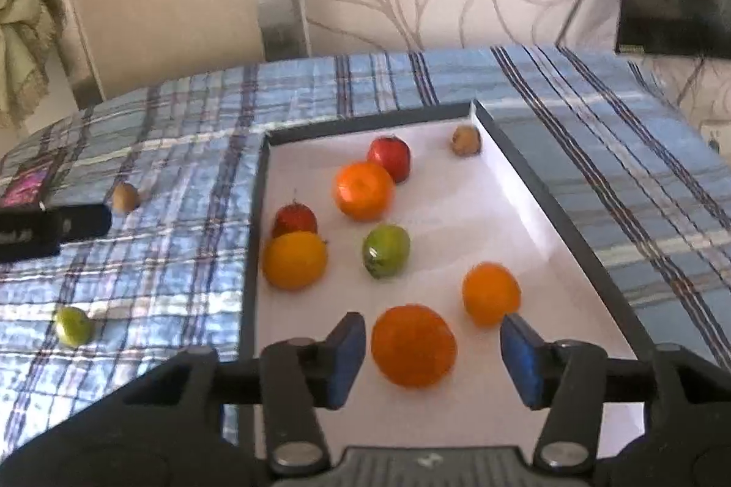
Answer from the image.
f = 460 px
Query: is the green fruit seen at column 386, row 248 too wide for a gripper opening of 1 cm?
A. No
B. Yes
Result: B
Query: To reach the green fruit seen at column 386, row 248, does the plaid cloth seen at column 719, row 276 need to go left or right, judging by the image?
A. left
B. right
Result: A
